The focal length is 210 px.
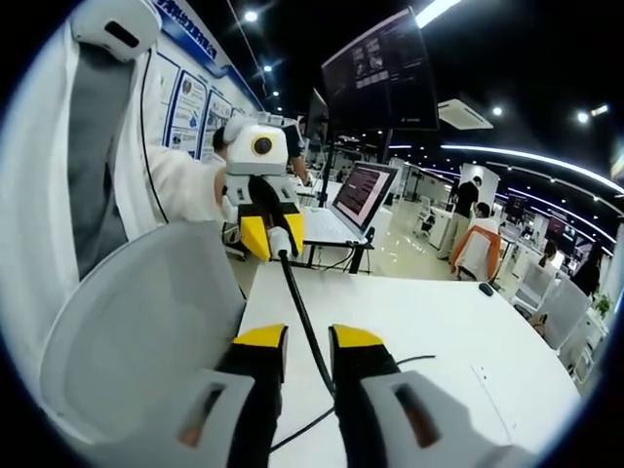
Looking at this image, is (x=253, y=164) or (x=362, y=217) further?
(x=362, y=217)

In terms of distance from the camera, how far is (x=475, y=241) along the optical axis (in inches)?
82.32

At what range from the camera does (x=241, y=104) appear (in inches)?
120.35

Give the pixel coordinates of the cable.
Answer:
[302, 317]

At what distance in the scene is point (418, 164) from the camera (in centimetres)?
474.2

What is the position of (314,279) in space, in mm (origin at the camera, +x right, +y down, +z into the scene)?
(10, 142, 639)

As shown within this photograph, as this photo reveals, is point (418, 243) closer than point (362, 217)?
No

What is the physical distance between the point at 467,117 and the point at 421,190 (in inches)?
116.06

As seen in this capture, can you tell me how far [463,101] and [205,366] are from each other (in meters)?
3.286

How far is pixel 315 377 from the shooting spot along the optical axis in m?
0.312

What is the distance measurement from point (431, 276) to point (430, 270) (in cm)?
20.1

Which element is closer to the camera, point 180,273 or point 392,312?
point 180,273

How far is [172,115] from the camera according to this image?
1.410m

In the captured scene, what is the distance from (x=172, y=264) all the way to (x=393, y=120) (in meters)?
0.630

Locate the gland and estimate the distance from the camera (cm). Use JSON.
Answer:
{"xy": [278, 241], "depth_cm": 18.2}

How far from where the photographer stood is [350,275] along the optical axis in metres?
0.701

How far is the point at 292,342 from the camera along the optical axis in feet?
1.274

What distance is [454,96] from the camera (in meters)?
1.736

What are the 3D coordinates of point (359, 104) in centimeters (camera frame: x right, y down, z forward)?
(16.9, -45.6, 60.5)
